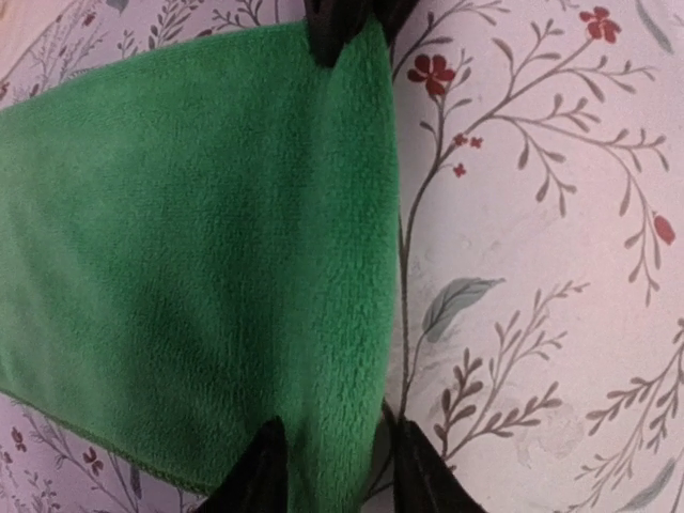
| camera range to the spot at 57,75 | 14.9 centimetres. |
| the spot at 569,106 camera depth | 9.4 centimetres. |
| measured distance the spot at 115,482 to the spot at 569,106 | 22.8 centimetres. |
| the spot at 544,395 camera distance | 8.9 centimetres. |
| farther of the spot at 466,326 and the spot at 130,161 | The spot at 130,161. |
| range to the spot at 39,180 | 13.0 centimetres. |
